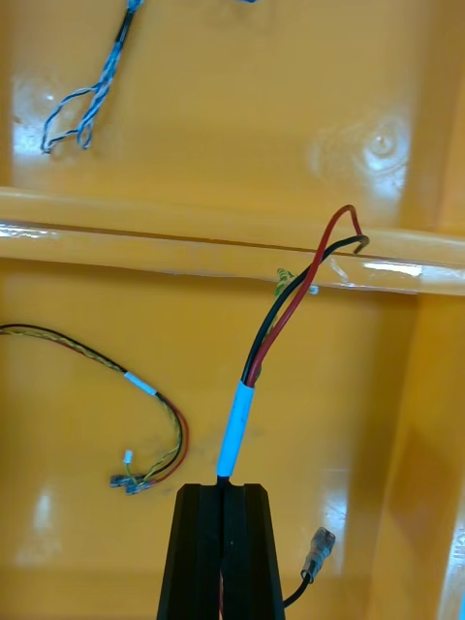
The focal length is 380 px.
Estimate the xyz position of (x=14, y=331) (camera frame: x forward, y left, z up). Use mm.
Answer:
(248, 137, -14)

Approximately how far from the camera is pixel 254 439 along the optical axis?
0.271 meters

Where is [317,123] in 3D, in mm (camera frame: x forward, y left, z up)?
(240, -59, 117)

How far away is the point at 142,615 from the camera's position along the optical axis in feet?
0.946

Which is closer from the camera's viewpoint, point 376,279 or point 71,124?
point 376,279

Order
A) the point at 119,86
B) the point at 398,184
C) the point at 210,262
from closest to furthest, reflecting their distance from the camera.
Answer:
the point at 210,262 → the point at 119,86 → the point at 398,184

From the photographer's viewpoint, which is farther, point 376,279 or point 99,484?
point 99,484

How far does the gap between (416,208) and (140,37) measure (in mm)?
202

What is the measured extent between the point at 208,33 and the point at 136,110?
6.3cm

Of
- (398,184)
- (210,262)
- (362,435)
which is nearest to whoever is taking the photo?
(210,262)

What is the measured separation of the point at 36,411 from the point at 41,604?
152 mm

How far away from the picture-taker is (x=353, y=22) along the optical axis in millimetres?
231

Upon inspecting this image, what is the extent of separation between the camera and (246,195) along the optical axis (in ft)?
0.800

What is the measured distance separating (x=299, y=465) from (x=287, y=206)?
183mm

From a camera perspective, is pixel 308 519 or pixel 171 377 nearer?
pixel 171 377

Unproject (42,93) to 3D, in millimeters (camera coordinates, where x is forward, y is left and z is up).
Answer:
(226, 109, 129)

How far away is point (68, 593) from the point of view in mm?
281

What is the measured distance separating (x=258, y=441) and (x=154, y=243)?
0.163 meters

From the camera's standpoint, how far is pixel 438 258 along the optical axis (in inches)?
7.57

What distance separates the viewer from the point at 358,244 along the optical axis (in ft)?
0.620

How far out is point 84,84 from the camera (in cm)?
22.7

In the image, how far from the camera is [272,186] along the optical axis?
244 mm

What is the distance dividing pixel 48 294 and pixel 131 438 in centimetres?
11.2
